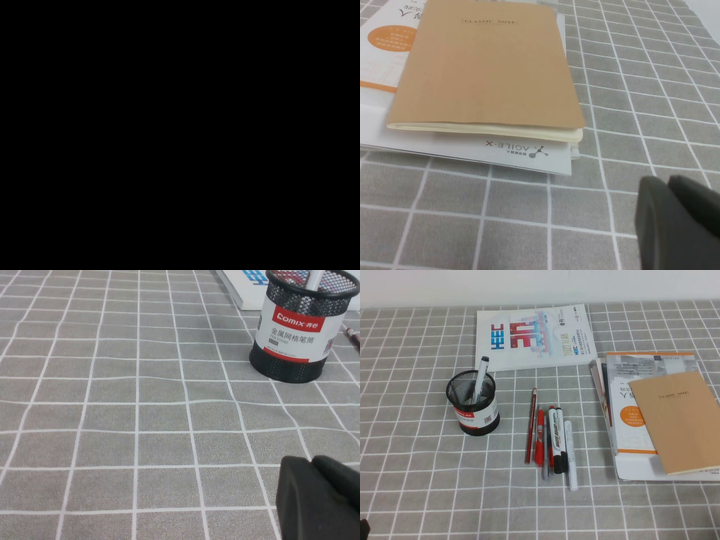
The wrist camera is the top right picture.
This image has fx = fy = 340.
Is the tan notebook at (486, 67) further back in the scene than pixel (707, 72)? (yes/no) No
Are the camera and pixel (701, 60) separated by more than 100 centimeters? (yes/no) No
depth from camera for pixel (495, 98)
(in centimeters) I'd say 26.1 centimeters.
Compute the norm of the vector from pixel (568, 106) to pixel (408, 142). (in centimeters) Best guess: 12.4 centimeters.
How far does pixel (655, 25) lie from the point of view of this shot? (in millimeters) About 558 millimeters.
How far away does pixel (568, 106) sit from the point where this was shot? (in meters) It's roughly 0.266 meters from the lens.
